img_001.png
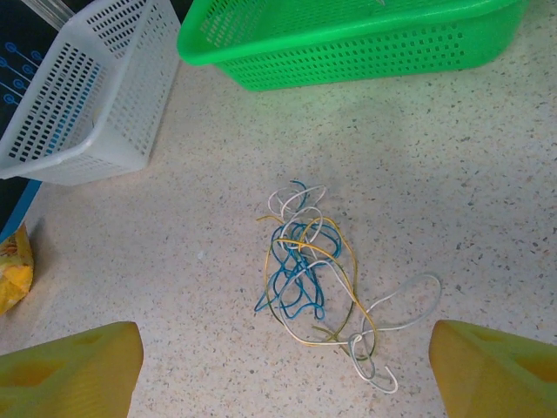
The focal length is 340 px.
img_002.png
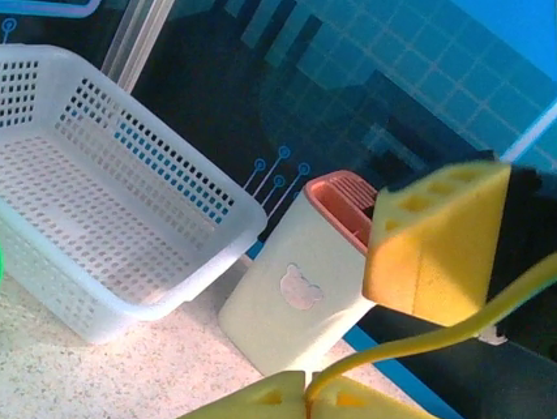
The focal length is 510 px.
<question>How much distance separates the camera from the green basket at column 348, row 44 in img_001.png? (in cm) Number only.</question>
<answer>30.5</answer>
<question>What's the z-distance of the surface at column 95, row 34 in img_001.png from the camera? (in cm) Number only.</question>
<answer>63.1</answer>
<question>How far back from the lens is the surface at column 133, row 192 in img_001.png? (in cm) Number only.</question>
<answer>48.7</answer>
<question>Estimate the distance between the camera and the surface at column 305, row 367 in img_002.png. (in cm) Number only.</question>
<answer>55.5</answer>
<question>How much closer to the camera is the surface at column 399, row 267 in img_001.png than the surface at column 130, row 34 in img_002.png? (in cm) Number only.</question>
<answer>45.1</answer>
